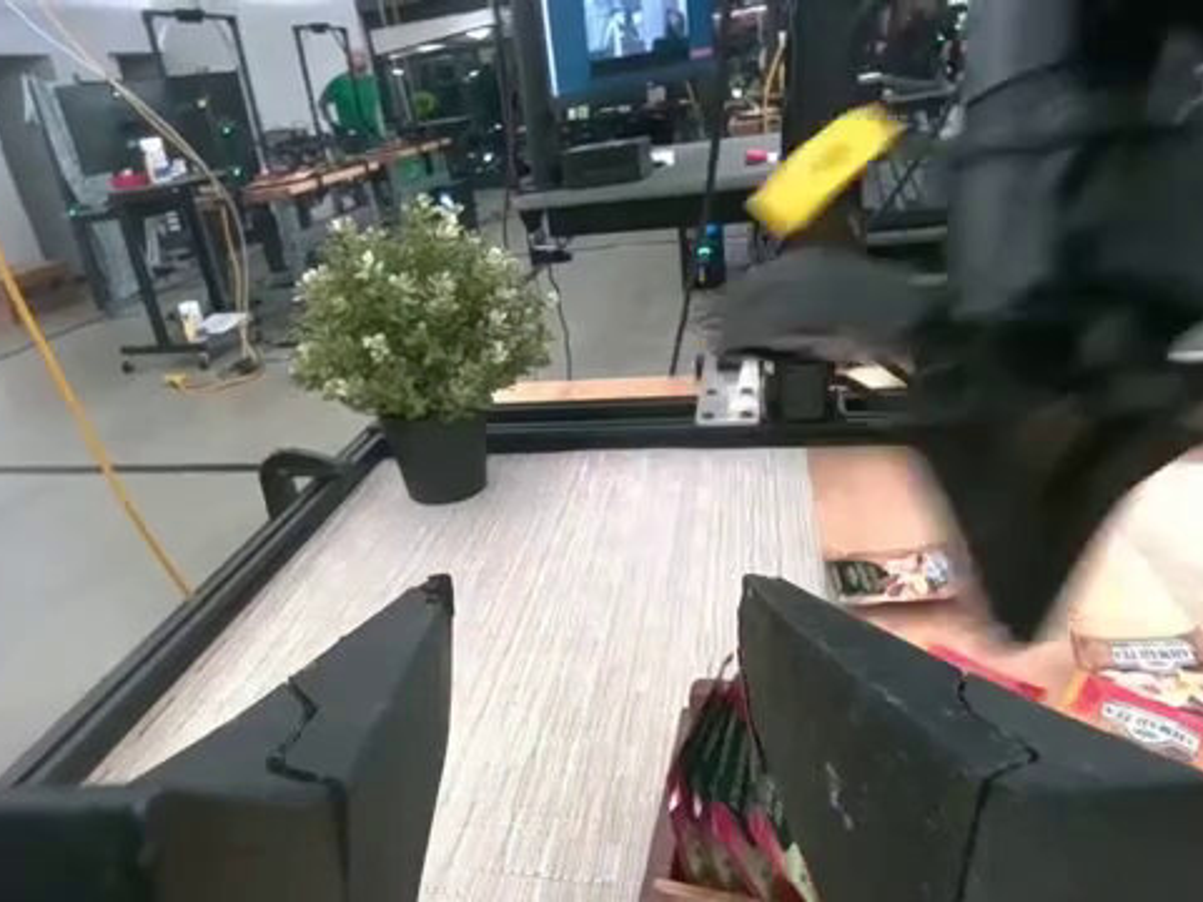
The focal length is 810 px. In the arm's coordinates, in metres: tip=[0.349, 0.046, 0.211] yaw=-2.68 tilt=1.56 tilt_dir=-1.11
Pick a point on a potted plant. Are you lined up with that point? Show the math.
Potted plant: at (419, 324)
Spot straight below the gripper: below the image
Error right in the image ≈ -0.078 m
Error up in the image ≈ 0.432 m
Image right, in the arm's axes = (cos(yaw), sin(yaw)) = (cos(-2.68), sin(-2.68)) = (-0.895, -0.445)
Image up, in the arm's axes = (-sin(yaw), cos(yaw)) = (0.445, -0.895)
Move = error right × image right + error up × image up = -0.078 × (-0.895, -0.445) + 0.432 × (0.445, -0.895) = (0.262, -0.352) m
Target = tip + move = (0.349, 0.046) + (0.262, -0.352) = (0.611, -0.306) m
Distance to move = √(0.262² + (-0.352)²) = 0.439 m
Lined up (within 0.02 m)? 0.439 ≥ 0.02, so no
